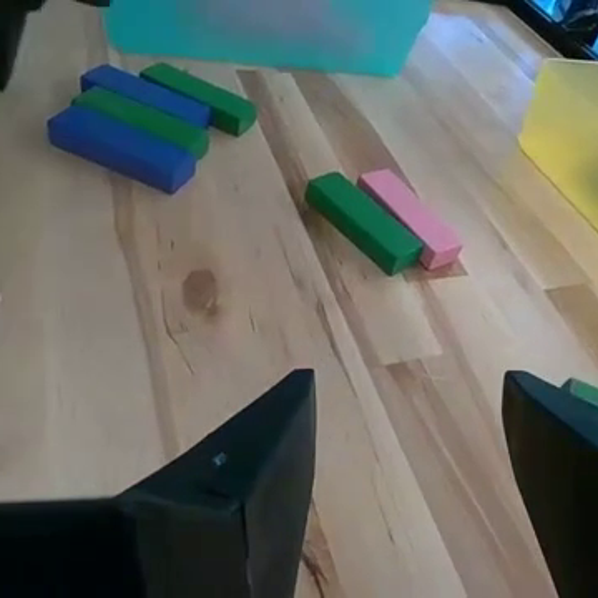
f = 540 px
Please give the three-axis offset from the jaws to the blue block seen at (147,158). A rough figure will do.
13cm left, 2cm up, 20cm forward.

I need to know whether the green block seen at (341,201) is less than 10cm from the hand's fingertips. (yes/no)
No.

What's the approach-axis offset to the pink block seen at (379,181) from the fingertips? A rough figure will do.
About 24cm.

